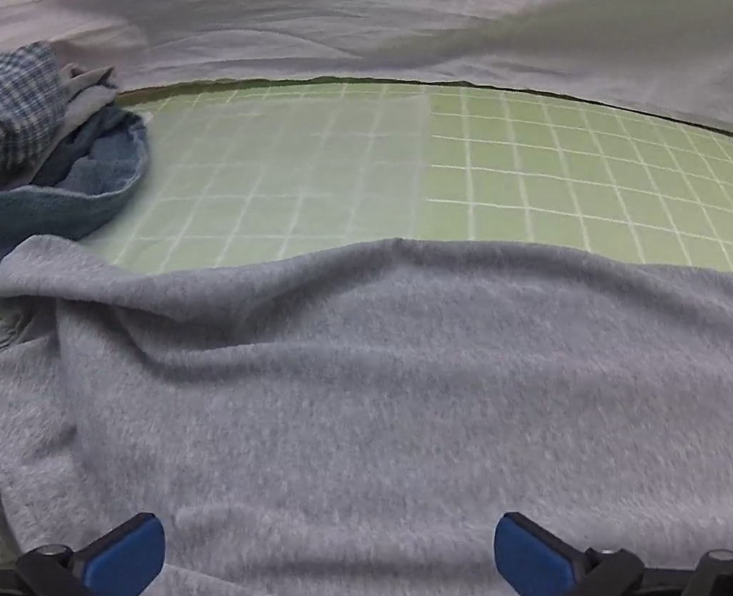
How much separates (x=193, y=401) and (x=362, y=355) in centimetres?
8.4

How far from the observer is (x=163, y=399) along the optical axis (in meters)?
0.239

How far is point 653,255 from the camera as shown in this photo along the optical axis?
0.327 meters

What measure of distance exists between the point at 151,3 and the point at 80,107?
0.173 m

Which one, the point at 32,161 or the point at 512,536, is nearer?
the point at 512,536

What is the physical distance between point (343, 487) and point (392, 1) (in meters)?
0.475

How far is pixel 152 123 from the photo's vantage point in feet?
1.635

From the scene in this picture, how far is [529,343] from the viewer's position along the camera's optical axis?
0.270m

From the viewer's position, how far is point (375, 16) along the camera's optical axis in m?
0.501

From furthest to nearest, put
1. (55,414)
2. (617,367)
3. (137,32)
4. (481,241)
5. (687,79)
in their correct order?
(137,32) > (687,79) > (481,241) > (617,367) > (55,414)

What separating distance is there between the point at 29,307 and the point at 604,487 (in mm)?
306

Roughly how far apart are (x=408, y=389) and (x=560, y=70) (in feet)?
1.385

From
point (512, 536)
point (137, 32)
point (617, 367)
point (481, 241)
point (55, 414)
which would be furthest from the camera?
point (137, 32)

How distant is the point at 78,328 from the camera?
236mm

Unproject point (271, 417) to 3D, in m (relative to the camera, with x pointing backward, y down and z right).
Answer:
(-0.238, 0.054, -0.043)

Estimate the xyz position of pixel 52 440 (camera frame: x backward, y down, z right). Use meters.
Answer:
(-0.208, 0.060, -0.142)

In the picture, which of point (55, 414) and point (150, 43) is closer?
point (55, 414)

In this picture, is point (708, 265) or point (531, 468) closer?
point (531, 468)

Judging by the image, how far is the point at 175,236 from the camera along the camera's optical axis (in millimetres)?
354

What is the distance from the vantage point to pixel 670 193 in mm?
384

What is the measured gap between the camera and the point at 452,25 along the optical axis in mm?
488

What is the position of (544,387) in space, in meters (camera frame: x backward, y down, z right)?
(-0.247, 0.041, 0.086)

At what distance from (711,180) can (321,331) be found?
0.380 meters
